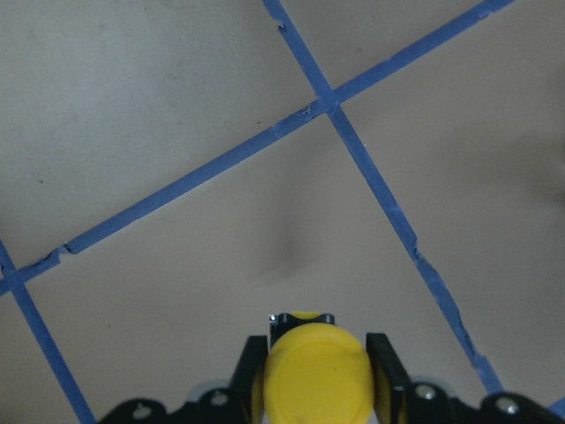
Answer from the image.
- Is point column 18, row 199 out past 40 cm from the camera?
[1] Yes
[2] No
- [2]
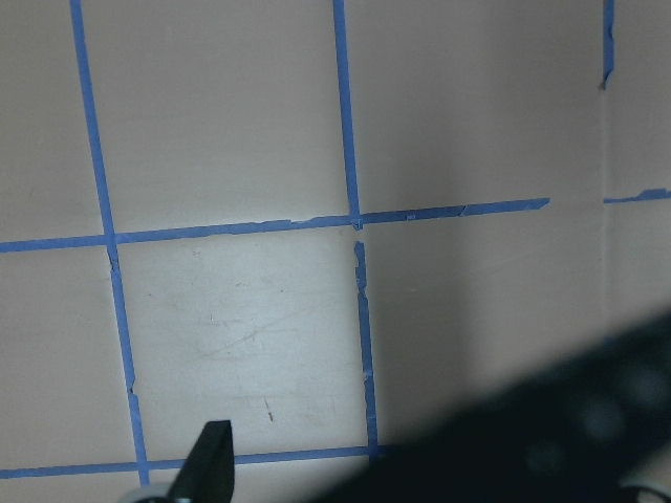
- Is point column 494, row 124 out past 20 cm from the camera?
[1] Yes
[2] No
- [1]
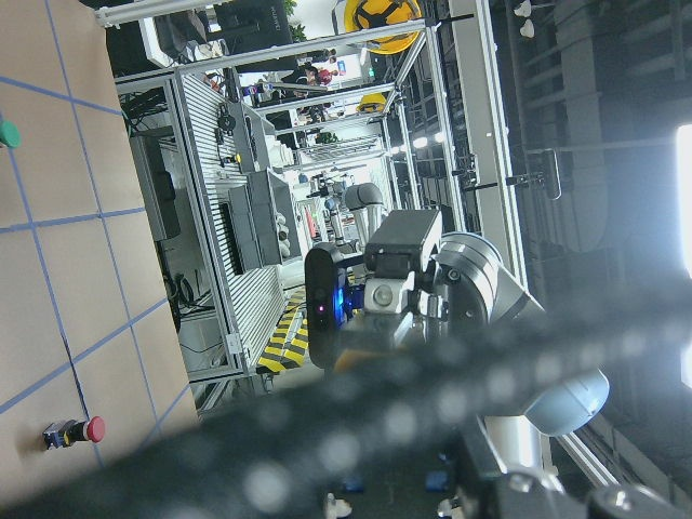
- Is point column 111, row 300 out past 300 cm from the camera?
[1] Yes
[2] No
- [2]
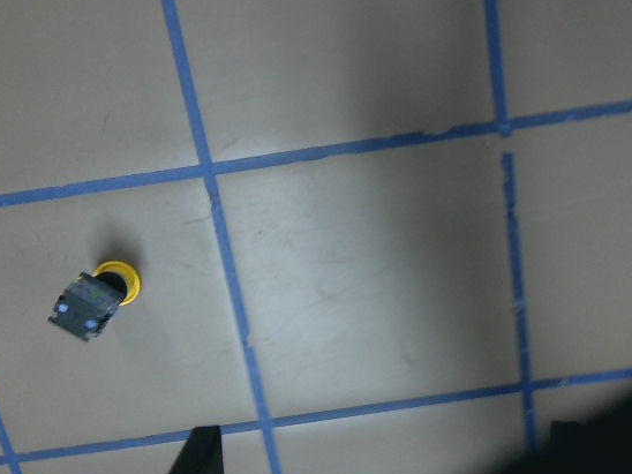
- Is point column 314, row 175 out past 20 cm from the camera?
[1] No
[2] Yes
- [2]
